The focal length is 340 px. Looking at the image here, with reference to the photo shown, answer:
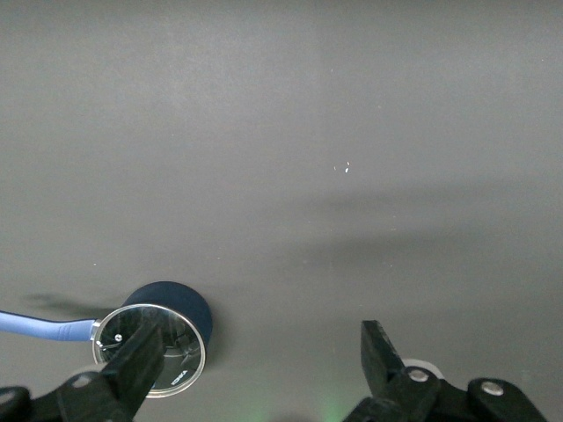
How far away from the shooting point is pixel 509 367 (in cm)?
63.1

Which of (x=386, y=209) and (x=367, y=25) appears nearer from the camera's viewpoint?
(x=367, y=25)

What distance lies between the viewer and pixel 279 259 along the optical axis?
1.864 ft

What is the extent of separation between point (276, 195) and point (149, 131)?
0.703ft

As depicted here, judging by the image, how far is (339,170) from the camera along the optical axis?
1.735 feet

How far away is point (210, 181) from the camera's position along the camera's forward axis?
53.2cm

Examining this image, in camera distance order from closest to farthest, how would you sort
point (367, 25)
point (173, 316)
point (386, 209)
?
1. point (367, 25)
2. point (173, 316)
3. point (386, 209)

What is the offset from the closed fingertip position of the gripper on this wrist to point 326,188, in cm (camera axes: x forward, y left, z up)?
(37.2, -7.7, 10.3)

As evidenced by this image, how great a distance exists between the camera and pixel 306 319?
1.966ft

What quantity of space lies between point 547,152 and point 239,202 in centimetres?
48.6

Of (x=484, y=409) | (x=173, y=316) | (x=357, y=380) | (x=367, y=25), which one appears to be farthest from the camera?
(x=357, y=380)

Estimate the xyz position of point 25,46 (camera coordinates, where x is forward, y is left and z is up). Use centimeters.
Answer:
(47.7, 36.4, 23.8)

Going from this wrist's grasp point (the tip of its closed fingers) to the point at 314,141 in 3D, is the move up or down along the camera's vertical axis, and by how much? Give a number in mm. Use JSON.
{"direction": "up", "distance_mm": 172}

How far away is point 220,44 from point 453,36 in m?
0.330

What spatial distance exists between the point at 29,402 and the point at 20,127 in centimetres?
54.7

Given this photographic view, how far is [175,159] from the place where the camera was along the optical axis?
522 mm

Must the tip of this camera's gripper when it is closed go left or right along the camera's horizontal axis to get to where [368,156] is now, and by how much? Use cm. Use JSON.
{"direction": "right", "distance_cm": 13.9}

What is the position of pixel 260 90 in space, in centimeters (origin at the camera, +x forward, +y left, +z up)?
(49.6, 3.4, 18.1)

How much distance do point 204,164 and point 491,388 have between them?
0.483 m

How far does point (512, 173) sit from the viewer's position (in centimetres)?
53.2

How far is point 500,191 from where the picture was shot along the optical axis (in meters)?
0.540

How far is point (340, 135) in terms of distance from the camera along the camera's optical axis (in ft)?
1.687

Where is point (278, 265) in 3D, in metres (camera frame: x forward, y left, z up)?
(0.571, 0.010, -0.086)

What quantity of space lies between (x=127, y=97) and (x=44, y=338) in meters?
0.377

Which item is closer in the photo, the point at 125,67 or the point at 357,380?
the point at 125,67

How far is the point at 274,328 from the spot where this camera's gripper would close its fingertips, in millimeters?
461

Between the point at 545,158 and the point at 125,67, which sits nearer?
the point at 125,67
